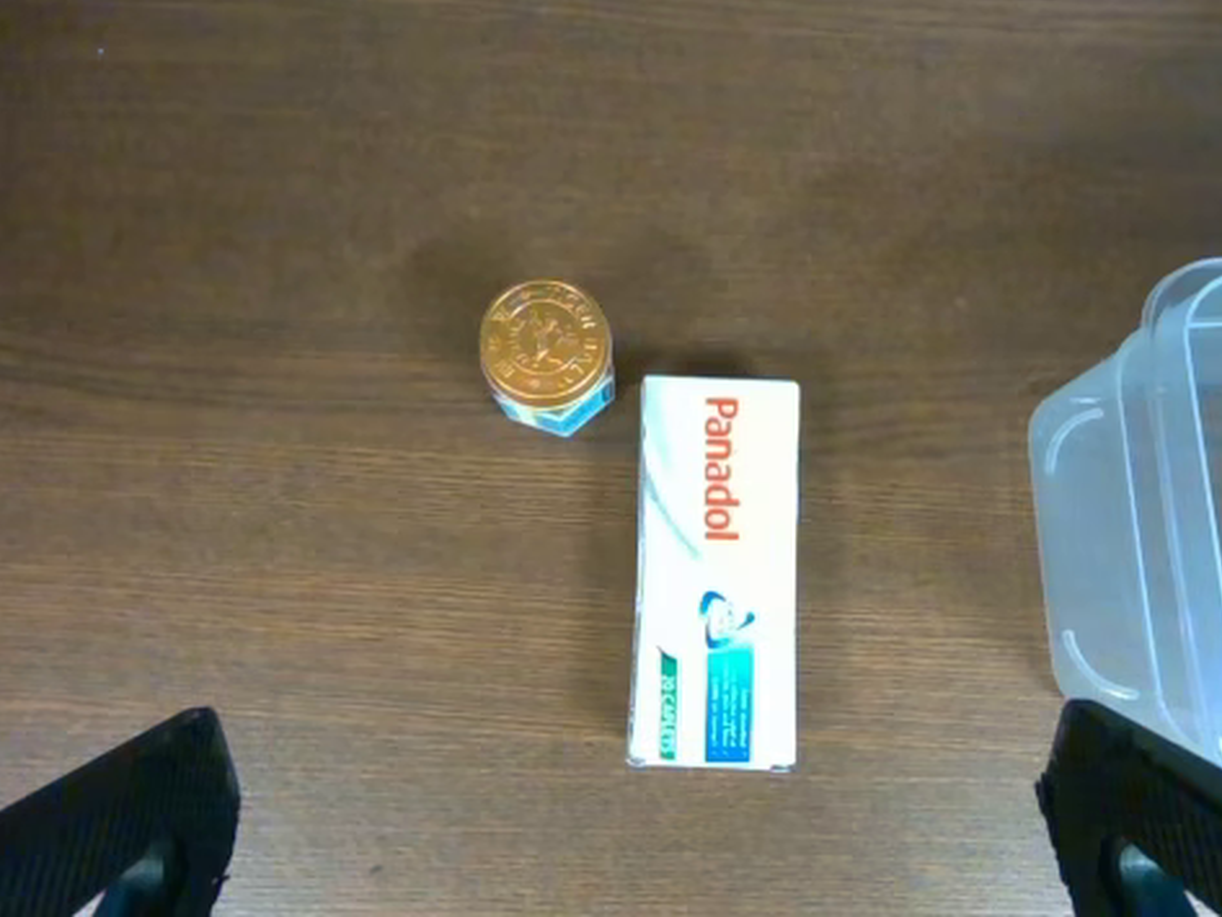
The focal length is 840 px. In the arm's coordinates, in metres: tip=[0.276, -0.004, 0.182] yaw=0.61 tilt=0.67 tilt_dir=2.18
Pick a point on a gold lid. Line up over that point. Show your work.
Gold lid: at (546, 334)
Where the gripper would land: (644, 680)
Error right in the image ~ -0.029 m
Error up in the image ~ 0.101 m
Image right, in the arm's axes = (cos(yaw), sin(yaw)) = (cos(0.61), sin(0.61)) = (0.820, 0.573)
Image up, in the arm's axes = (-sin(yaw), cos(yaw)) = (-0.573, 0.820)
Move = error right * image right + error up * image up = -0.029 * (0.820, 0.573) + 0.101 * (-0.573, 0.820) = (-0.082, 0.066) m
Target = tip + move = (0.276, -0.004) + (-0.082, 0.066) = (0.194, 0.062) m
Length of the move = sqrt((-0.082)**2 + 0.066**2) = 0.105 m
Lined up before moving (within 0.02 m)? 0.105 >= 0.02, so no
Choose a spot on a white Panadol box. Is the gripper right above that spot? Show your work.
White Panadol box: at (711, 709)
Where the gripper would land: (644, 680)
Error right in the image ~ 0.021 m
Error up in the image ~ -0.009 m
Image right, in the arm's axes = (cos(yaw), sin(yaw)) = (cos(0.61), sin(0.61)) = (0.820, 0.573)
Image up, in the arm's axes = (-sin(yaw), cos(yaw)) = (-0.573, 0.820)
Move = error right * image right + error up * image up = 0.021 * (0.820, 0.573) + (-0.009) * (-0.573, 0.820) = (0.022, 0.005) m
Target = tip + move = (0.276, -0.004) + (0.022, 0.005) = (0.298, 0.001) m
Length of the move = sqrt(0.022**2 + 0.005**2) = 0.023 m
Lined up (within 0.02 m)? 0.023 >= 0.02, so no
